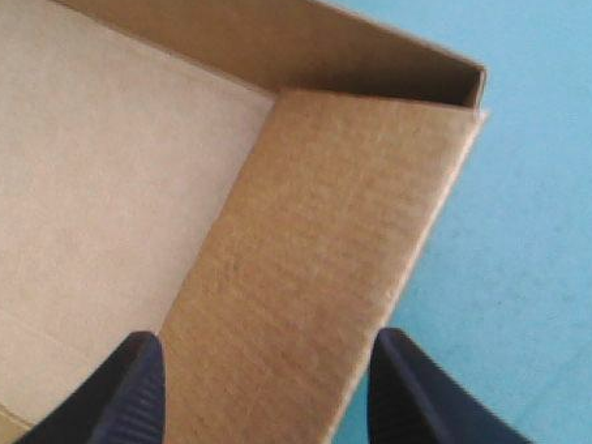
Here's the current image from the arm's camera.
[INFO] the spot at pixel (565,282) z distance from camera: 27 centimetres
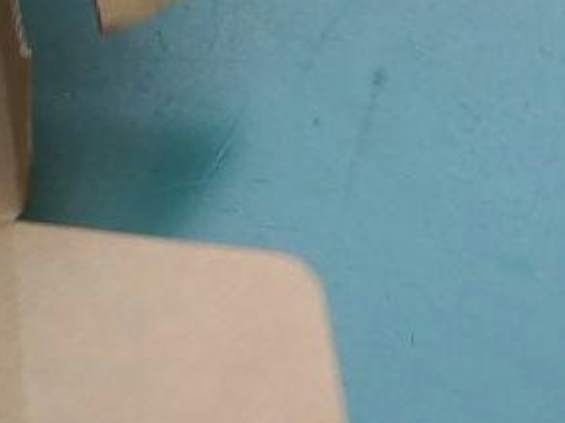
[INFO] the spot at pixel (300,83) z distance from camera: 42 centimetres
